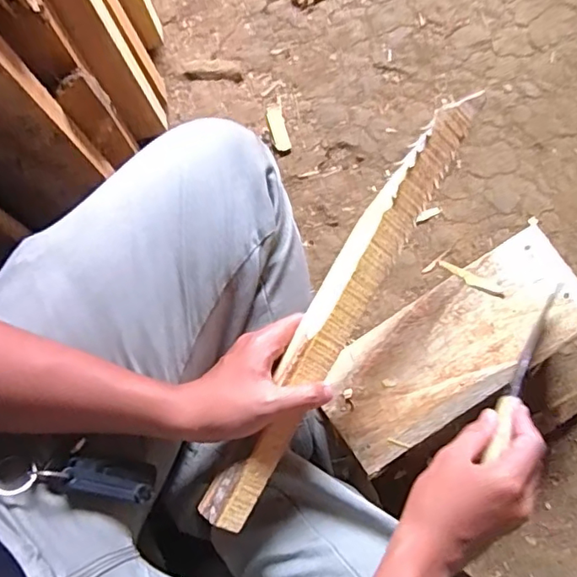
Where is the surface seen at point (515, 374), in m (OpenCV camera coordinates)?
(0.218, 0.083, 0.515)

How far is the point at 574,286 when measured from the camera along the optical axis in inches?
20.67

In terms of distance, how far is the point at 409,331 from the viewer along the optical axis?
54.0cm

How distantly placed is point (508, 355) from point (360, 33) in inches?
19.64

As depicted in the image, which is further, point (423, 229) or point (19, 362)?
point (423, 229)

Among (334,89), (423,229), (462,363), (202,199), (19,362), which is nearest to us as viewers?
(19,362)

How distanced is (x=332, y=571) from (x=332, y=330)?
0.660ft

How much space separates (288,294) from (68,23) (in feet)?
1.177

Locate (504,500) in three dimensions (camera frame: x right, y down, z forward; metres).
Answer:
(0.156, 0.153, 0.378)

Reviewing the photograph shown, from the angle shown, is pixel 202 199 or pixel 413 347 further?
pixel 413 347

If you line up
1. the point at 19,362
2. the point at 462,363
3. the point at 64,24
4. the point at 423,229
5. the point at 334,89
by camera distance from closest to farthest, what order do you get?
the point at 19,362
the point at 462,363
the point at 64,24
the point at 423,229
the point at 334,89

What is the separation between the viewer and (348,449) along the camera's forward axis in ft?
1.749

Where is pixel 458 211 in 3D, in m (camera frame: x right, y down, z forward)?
(0.216, -0.095, 0.702)

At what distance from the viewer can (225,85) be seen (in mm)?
794

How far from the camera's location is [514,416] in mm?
437

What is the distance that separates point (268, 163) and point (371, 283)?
149 millimetres

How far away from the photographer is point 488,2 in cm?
77.6

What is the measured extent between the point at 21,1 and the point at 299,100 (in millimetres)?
363

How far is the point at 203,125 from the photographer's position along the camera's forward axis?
0.526m

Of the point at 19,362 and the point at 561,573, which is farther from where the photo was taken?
the point at 561,573

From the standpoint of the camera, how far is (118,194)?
48.4 centimetres

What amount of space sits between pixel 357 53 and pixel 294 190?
8.25 inches

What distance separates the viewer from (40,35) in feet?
1.777
